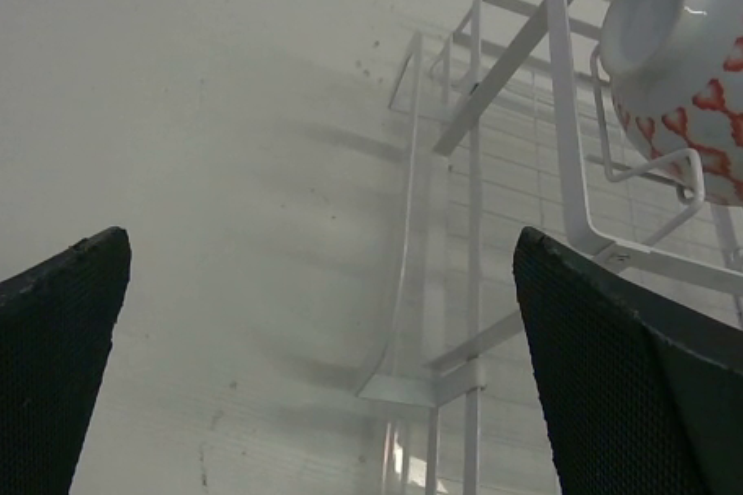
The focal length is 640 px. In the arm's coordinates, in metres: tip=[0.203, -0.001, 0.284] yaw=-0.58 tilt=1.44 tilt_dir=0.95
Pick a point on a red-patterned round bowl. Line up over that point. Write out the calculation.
Red-patterned round bowl: pixel (732, 36)
Where the gripper would land: (197, 465)
Gap right in the picture ≈ 0.133 m
Gap up in the picture ≈ 0.091 m
Picture right, in the arm's axes = (cos(yaw), sin(yaw)) = (cos(-0.58), sin(-0.58)) = (0.836, -0.548)
Picture up, in the arm's axes = (-sin(yaw), cos(yaw)) = (0.548, 0.836)
Move = gap right × picture right + gap up × picture up = 0.133 × (0.836, -0.548) + 0.091 × (0.548, 0.836) = (0.161, 0.003) m
Goal = tip + move = (0.203, -0.001) + (0.161, 0.003) = (0.364, 0.002) m
Distance to move = √(0.161² + 0.003²) = 0.161 m
Lined up already (within 0.02 m)? 0.161 ≥ 0.02, so no
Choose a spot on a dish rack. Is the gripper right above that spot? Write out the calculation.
Dish rack: pixel (514, 147)
Where the gripper would land: (197, 465)
Gap right in the picture ≈ 0.243 m
Gap up in the picture ≈ 0.270 m
Picture right, in the arm's axes = (cos(yaw), sin(yaw)) = (cos(-0.58), sin(-0.58)) = (0.836, -0.548)
Picture up, in the arm's axes = (-sin(yaw), cos(yaw)) = (0.548, 0.836)
Move = gap right × picture right + gap up × picture up = 0.243 × (0.836, -0.548) + 0.270 × (0.548, 0.836) = (0.351, 0.093) m
Goal = tip + move = (0.203, -0.001) + (0.351, 0.093) = (0.554, 0.092) m
Distance to move = √(0.351² + 0.093²) = 0.363 m
Lined up (within 0.02 m)? 0.363 ≥ 0.02, so no
